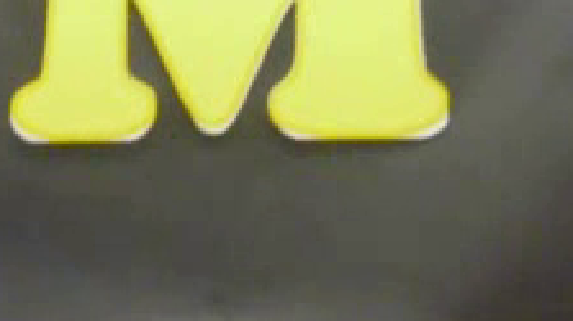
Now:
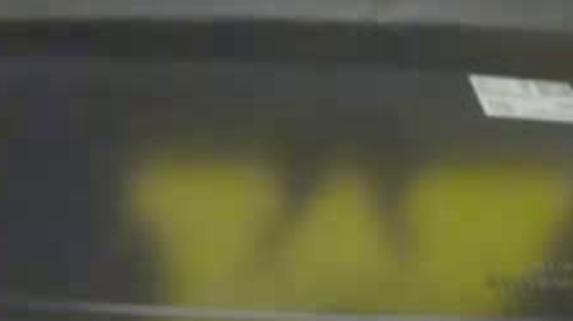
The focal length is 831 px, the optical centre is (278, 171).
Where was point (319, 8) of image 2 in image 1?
[175, 320]
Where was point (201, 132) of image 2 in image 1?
out of view
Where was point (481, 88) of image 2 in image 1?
out of view
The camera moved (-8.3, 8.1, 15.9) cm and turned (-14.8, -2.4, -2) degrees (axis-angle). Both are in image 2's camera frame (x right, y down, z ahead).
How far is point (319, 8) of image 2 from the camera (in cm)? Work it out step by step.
Same point in image 1: (175, 320)
Lens distortion: too large to triangulate
Estimated depth ≈ 51.7 cm
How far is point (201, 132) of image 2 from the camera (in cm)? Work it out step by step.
Same point in image 1: out of view, so can't triangulate
Estimated depth ≈ 30.5 cm
